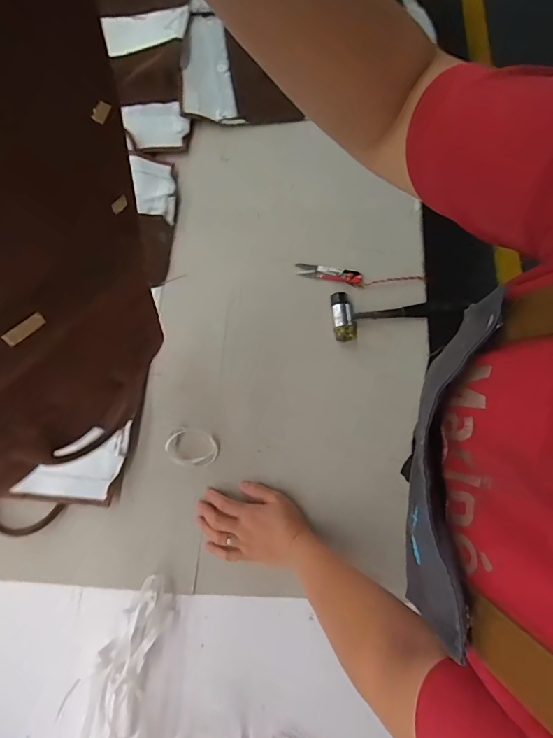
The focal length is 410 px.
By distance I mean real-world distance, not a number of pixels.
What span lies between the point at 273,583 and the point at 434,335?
1.322ft

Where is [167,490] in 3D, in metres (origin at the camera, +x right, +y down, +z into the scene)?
(-0.146, 0.161, 0.581)

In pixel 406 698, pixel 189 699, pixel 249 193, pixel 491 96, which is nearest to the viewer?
pixel 491 96

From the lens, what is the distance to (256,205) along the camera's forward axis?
649 mm

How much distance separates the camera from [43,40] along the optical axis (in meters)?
0.233

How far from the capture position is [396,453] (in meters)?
0.570

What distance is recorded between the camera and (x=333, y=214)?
634 millimetres

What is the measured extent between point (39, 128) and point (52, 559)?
20.21 inches

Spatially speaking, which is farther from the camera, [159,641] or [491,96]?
[159,641]

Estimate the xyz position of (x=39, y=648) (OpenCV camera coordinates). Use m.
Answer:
(-0.293, 0.343, 0.557)

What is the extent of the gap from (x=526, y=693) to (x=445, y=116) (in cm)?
30.9

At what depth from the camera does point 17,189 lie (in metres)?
0.280

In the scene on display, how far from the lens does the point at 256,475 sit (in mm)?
583

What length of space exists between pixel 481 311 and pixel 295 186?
1.490 feet

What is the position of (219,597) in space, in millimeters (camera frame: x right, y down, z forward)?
(-71, 288, 559)

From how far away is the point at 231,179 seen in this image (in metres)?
0.654

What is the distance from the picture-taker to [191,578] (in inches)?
22.08

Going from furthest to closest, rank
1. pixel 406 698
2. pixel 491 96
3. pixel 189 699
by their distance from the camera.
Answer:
pixel 189 699 → pixel 406 698 → pixel 491 96

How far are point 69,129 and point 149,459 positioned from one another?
42.5 centimetres

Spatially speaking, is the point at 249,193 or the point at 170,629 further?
the point at 249,193

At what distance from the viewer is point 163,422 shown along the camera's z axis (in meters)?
0.591

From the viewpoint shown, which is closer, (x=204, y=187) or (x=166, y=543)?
(x=166, y=543)

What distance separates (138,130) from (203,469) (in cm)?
55.4
